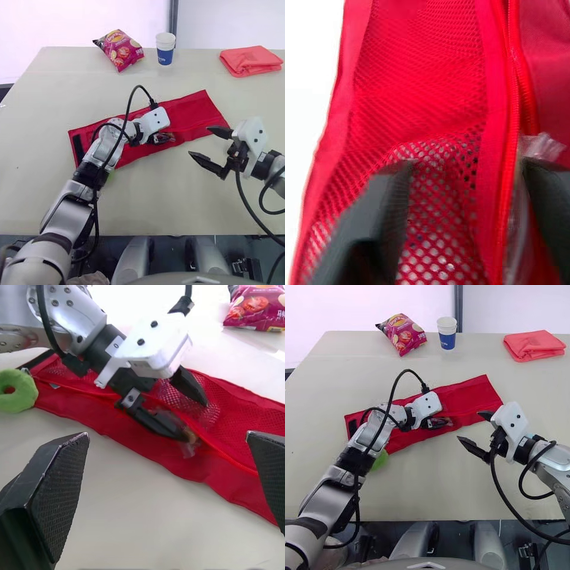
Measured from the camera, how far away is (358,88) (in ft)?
0.476

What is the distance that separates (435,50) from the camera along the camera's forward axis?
0.140 metres

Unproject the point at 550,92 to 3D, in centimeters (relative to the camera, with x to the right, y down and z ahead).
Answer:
(5.8, -2.4, 10.5)

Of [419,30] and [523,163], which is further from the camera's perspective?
[419,30]

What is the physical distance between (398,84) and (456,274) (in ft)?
0.334

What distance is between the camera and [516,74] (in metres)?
0.106

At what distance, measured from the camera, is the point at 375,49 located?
0.157 metres

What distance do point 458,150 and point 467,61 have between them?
5.4cm

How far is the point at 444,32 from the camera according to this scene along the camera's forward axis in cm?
14.0

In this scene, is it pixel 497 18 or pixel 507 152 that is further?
pixel 497 18

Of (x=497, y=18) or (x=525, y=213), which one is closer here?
(x=525, y=213)

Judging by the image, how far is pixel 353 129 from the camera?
131mm

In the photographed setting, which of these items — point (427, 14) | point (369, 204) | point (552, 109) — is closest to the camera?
point (369, 204)

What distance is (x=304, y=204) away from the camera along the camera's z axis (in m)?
0.123

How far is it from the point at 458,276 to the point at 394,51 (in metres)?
0.131

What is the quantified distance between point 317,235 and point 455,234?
64 millimetres

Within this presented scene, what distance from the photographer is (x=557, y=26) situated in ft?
0.402

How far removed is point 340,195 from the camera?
11.7 cm

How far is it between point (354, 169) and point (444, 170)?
0.164 feet

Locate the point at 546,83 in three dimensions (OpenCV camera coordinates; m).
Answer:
(0.056, -0.028, 0.106)

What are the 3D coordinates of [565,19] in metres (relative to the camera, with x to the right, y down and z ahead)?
(0.077, -0.069, 0.123)

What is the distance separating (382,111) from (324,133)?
38 millimetres

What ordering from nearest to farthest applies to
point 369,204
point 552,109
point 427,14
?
point 369,204
point 552,109
point 427,14
